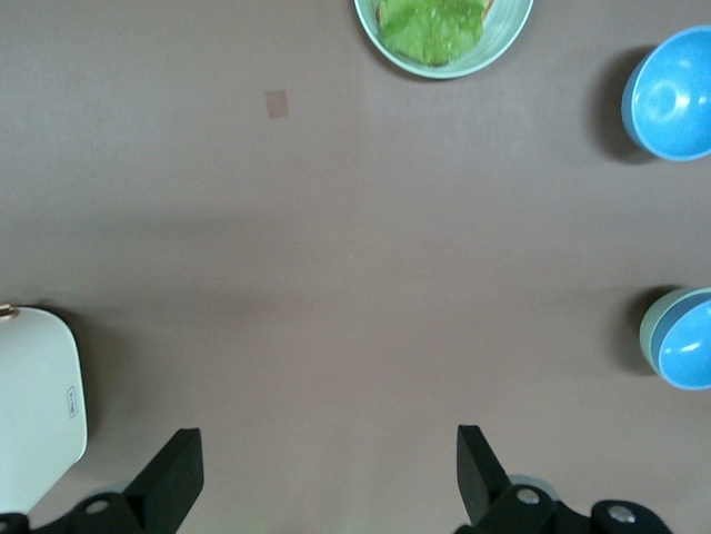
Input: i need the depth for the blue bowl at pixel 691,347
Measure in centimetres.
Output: Approx. 56.7 cm.
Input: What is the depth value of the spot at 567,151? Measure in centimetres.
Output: Approx. 52.4 cm.
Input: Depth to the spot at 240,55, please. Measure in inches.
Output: Approx. 19.0 in.
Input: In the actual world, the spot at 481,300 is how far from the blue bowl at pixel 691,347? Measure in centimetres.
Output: Approx. 28.6 cm.
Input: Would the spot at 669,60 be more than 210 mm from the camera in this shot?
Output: Yes.
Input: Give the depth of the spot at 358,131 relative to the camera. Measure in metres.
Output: Approx. 0.510 m.
